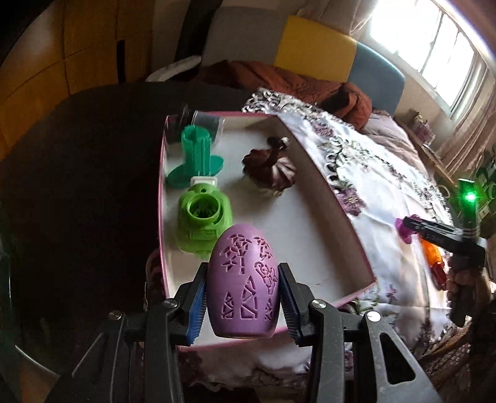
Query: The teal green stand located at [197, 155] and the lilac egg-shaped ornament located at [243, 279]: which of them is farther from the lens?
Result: the teal green stand
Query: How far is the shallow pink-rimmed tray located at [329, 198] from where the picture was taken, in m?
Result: about 0.215 m
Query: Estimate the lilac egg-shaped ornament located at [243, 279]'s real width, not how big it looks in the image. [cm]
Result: about 3.9 cm
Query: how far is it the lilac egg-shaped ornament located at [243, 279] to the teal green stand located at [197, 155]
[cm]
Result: about 15.0 cm
